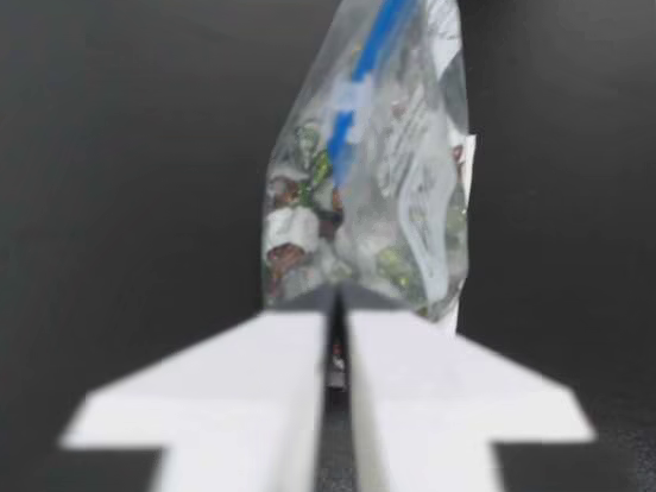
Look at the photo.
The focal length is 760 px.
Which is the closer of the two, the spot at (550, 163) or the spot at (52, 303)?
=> the spot at (52, 303)
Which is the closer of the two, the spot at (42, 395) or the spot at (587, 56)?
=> the spot at (42, 395)
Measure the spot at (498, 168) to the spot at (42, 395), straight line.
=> approx. 20.6 centimetres
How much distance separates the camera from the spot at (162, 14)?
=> approx. 37.0 centimetres
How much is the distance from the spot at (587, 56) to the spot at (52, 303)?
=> approx. 27.0 centimetres
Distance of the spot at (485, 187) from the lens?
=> approx. 32.6 centimetres
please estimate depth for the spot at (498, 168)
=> approx. 33.2 centimetres
